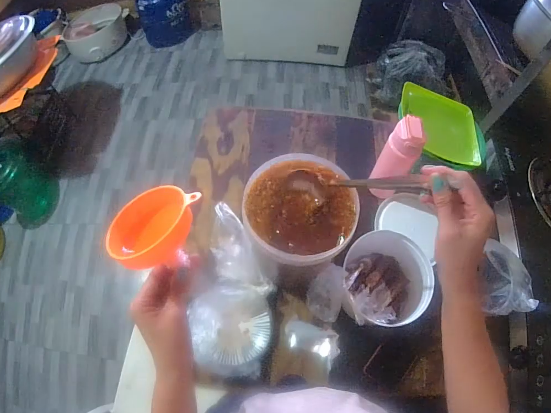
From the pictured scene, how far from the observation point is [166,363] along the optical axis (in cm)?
29.6

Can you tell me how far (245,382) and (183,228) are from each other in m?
0.39

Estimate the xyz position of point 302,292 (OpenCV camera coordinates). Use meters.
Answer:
(0.050, 0.162, 0.625)

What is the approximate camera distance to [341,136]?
80.7 cm

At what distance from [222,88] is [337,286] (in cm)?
153.3

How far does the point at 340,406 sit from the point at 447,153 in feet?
1.81

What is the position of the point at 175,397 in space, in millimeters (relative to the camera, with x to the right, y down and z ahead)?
(-104, 189, 292)

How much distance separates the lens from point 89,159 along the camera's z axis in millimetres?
1538

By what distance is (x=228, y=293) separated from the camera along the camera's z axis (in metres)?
0.56

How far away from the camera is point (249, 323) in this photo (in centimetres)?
59.4

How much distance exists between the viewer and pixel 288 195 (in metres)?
0.49

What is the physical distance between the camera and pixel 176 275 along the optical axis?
1.060 feet

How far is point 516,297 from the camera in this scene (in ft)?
1.66

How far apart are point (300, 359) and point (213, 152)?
0.49m

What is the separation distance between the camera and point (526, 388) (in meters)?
0.47

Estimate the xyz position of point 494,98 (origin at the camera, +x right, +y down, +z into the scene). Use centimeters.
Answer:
(61.8, -34.2, 79.7)

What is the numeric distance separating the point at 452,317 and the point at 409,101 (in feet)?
1.80

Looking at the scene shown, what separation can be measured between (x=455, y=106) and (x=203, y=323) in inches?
28.43
